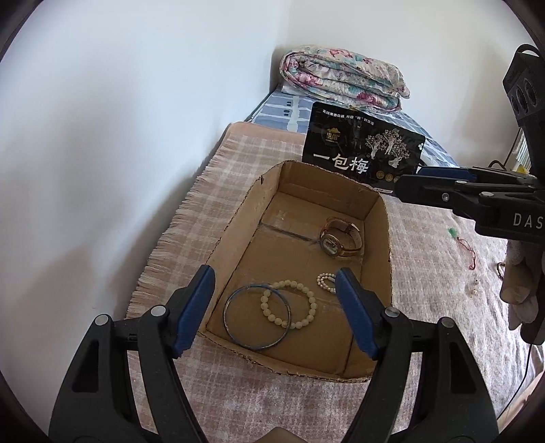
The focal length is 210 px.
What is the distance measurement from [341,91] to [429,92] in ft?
3.260

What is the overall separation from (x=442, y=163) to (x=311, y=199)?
75.7cm

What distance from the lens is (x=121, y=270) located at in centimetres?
20.3

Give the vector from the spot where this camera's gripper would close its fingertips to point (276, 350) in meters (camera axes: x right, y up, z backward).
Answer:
(0.004, -0.102, -0.049)

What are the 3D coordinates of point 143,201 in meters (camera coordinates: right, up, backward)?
(-0.170, 0.017, -0.239)

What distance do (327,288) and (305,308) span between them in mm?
39

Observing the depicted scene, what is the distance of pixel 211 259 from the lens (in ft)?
0.607

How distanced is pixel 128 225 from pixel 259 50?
750mm

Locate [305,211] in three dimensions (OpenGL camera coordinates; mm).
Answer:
(50, 4, -322)

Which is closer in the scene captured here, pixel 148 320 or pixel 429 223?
pixel 148 320

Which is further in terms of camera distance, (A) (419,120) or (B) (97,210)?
(A) (419,120)

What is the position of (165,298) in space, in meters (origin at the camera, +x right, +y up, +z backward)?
(-0.123, -0.096, -0.204)

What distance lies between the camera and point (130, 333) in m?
0.060

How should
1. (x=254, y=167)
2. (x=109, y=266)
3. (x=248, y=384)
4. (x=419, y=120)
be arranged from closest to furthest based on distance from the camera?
(x=248, y=384), (x=109, y=266), (x=254, y=167), (x=419, y=120)

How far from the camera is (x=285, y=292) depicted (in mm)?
225

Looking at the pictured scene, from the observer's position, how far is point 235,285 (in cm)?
22.6

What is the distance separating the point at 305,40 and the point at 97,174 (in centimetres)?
159.6

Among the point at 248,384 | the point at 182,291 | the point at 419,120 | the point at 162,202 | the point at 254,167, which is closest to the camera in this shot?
the point at 182,291

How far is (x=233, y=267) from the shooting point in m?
0.236

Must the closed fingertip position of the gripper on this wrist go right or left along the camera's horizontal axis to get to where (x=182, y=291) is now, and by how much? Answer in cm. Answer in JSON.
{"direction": "left", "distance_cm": 4.2}

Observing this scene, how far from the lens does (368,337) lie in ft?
0.215

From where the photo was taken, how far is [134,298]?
0.193 meters

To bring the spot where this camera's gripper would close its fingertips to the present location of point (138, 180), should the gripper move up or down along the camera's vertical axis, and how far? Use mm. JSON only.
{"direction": "up", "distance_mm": 77}

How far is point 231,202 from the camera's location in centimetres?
32.9

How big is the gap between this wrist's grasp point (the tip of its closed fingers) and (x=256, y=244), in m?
0.143

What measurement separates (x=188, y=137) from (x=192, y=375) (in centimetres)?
34.9
